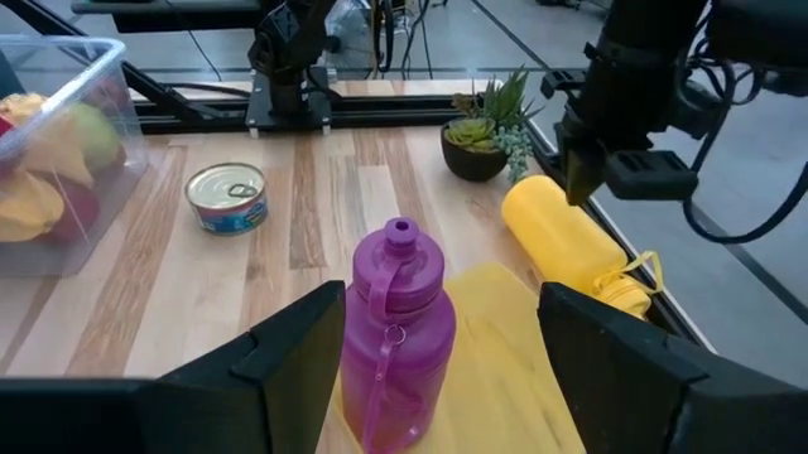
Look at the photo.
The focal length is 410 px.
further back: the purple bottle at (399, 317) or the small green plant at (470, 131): small green plant
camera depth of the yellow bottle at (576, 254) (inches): 15.7
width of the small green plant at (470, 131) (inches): 2.4
